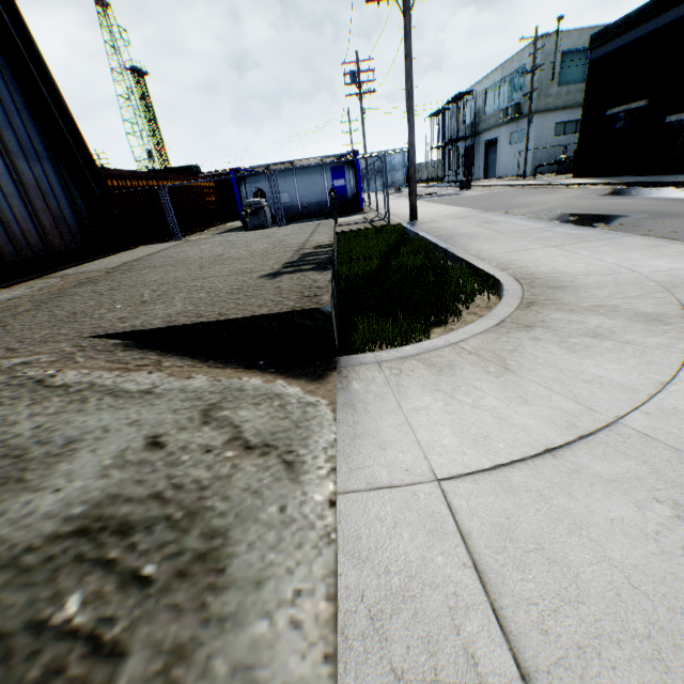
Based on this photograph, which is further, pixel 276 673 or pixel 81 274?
pixel 81 274

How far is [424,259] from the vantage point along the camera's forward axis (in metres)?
6.63

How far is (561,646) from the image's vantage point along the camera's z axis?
42.6 inches

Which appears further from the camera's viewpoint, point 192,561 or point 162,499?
point 162,499

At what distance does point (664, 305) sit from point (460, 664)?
371 centimetres

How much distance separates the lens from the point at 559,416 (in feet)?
6.69

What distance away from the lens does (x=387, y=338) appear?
3.43 metres

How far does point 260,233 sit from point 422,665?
9679 mm

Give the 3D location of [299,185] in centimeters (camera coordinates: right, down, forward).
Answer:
(-229, -848, 1852)

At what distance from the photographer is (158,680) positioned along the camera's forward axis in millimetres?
1035

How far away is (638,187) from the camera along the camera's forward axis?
14.2m

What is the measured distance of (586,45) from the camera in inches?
1051

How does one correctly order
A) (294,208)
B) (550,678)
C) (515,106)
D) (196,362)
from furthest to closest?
(515,106), (294,208), (196,362), (550,678)

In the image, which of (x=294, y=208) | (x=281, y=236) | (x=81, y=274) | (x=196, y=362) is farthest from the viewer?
(x=294, y=208)

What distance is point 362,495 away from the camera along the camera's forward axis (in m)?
1.70

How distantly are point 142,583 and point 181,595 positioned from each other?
0.16 metres

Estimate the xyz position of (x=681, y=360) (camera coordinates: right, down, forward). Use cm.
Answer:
(238, 13, 239)

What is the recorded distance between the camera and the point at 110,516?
4.91 feet

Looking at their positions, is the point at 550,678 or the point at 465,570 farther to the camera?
the point at 465,570

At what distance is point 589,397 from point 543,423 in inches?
17.3

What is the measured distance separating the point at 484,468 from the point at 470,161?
53.1 meters

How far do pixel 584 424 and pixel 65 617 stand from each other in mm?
2488

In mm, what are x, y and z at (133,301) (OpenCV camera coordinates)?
(-2409, -462, 3943)
